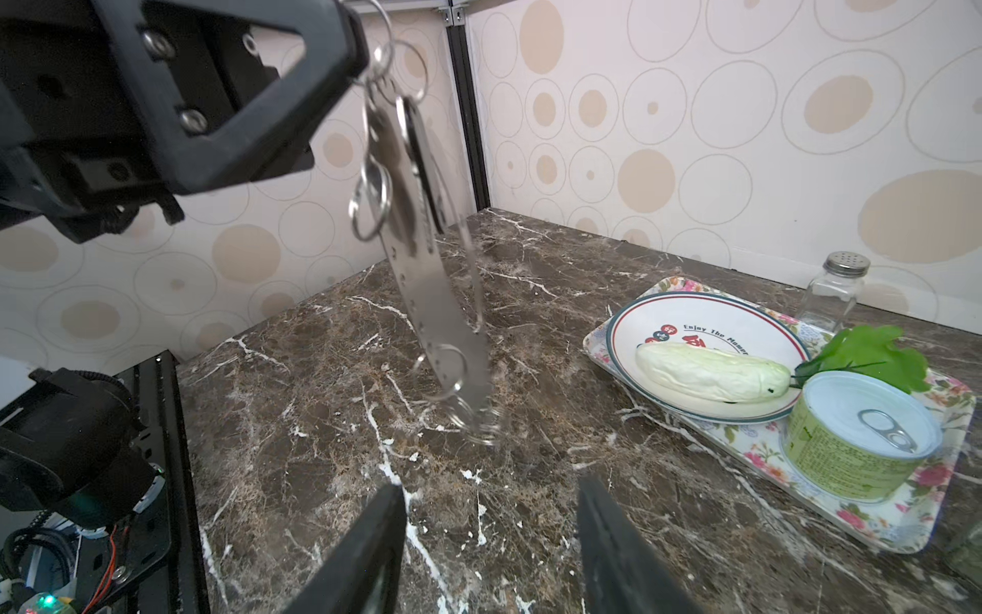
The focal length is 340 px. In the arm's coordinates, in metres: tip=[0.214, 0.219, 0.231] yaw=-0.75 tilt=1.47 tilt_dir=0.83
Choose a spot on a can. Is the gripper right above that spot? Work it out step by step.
Can: at (833, 467)
Spot straight below the gripper: below the picture
Error right in the picture ≈ 0.238 m
Error up in the picture ≈ 0.107 m
Picture right, in the arm's axes = (cos(yaw), sin(yaw)) = (cos(-0.75), sin(-0.75)) = (0.732, -0.682)
Picture up, in the arm's axes = (-sin(yaw), cos(yaw)) = (0.682, 0.732)
Move = error right × picture right + error up × picture up = 0.238 × (0.732, -0.682) + 0.107 × (0.682, 0.732) = (0.247, -0.084) m
Goal = tip + move = (0.214, 0.219) + (0.247, -0.084) = (0.461, 0.135) m
Length of the move = √(0.247² + (-0.084)²) = 0.261 m
Lined up (within 0.02 m)? 0.261 ≥ 0.02, so no
